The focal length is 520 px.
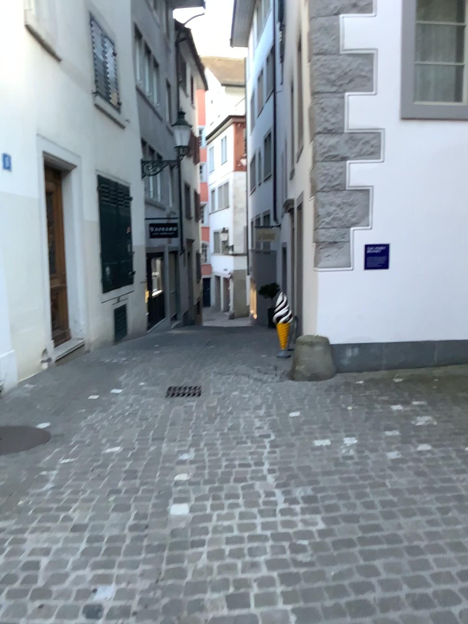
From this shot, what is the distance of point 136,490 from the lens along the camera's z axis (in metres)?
3.04

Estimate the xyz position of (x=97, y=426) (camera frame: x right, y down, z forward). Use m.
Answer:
(-1.11, 1.00, 4.27)

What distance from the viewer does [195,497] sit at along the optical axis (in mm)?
2910

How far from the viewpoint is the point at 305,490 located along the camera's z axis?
291cm

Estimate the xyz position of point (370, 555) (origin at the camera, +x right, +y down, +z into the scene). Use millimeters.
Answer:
(592, 1079, 2236)

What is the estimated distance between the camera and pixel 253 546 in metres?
2.37

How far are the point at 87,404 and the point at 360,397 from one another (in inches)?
101

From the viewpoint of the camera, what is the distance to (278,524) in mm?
2559

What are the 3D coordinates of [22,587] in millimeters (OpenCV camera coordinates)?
(-862, 1153, 2121)

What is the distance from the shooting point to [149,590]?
207 cm

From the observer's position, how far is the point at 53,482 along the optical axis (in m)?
3.16

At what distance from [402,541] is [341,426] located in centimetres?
167

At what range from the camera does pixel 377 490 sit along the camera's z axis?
285cm

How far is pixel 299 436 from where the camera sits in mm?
3822

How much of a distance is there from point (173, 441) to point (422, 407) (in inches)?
83.7
